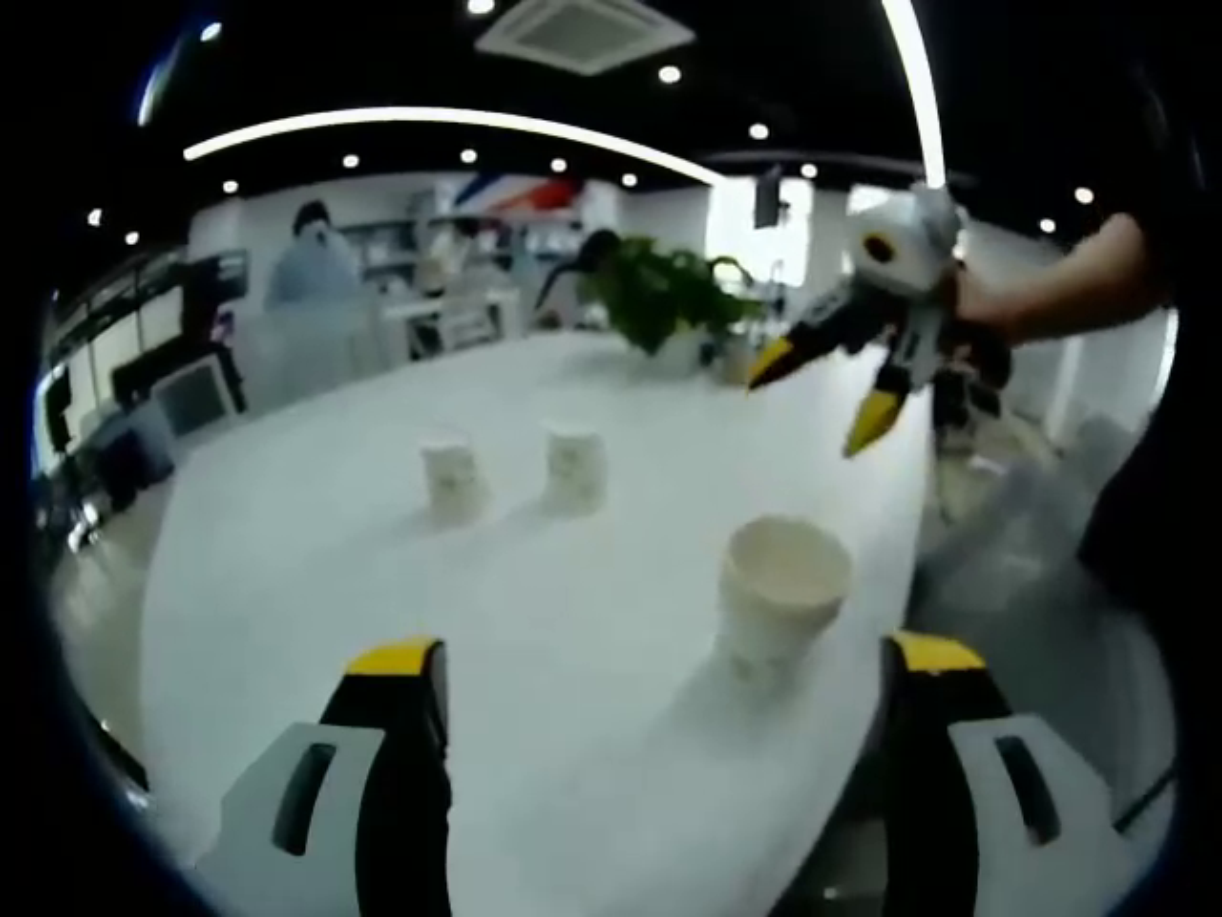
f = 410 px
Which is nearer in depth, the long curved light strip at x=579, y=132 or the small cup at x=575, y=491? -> The small cup is the nearer one.
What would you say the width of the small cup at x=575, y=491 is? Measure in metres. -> Close to 0.06m.
